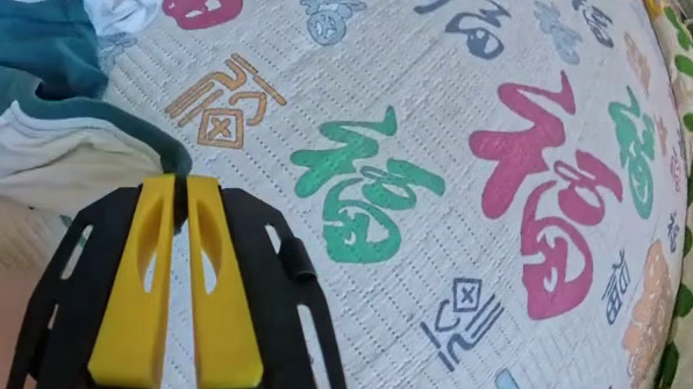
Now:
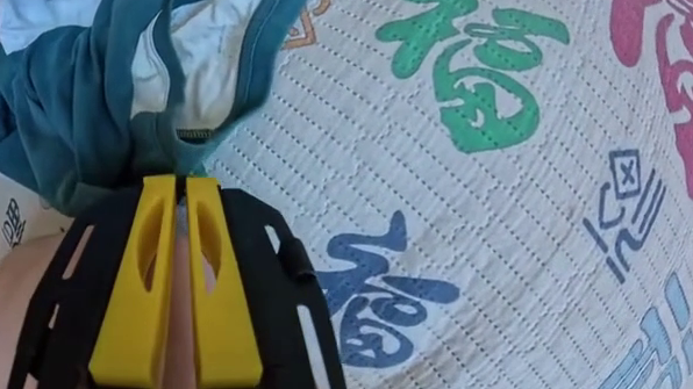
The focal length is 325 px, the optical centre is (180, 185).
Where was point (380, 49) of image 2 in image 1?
[291, 169]
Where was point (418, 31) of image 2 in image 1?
[323, 163]
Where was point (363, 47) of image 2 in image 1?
[278, 163]
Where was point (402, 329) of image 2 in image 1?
hidden
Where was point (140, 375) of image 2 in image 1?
on the gripper
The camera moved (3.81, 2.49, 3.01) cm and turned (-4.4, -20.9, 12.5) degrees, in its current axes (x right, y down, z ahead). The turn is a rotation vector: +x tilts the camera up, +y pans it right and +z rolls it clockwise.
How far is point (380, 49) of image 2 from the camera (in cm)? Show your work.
Same point in image 1: (291, 169)
Lens distortion: too large to triangulate
Depth by eye ~ 16.2 cm
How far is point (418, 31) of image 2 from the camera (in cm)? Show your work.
Same point in image 1: (323, 163)
Lens distortion: too large to triangulate
Depth by eye ~ 14.9 cm
